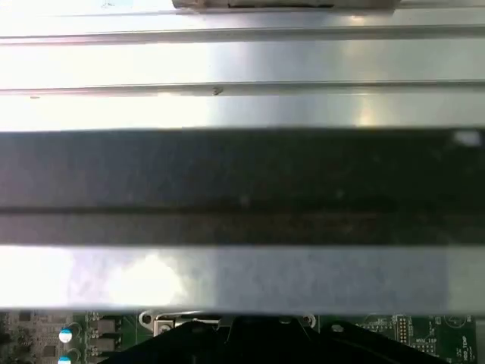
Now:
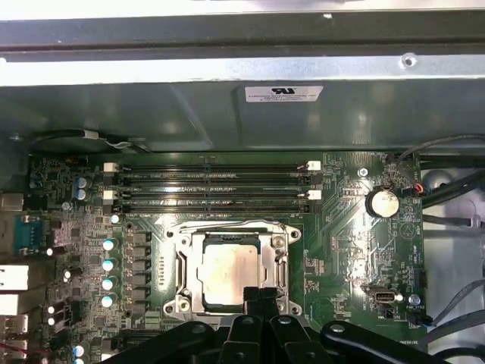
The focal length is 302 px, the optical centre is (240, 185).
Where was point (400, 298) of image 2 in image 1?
out of view
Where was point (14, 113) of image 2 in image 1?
out of view
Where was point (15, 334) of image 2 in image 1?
out of view
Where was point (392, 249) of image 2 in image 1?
[434, 341]
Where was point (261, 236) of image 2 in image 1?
hidden
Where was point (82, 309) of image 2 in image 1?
out of view
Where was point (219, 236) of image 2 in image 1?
[210, 323]
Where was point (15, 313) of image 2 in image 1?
out of view
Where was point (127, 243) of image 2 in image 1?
[92, 330]
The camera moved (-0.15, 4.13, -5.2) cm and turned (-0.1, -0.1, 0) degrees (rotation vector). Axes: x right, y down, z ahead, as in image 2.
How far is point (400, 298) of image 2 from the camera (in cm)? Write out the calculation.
Match in image 1: out of view, so can't triangulate
Depth ~ 20.9 cm
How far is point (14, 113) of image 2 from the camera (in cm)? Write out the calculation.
Match in image 1: out of view, so can't triangulate
Depth ~ 15.0 cm
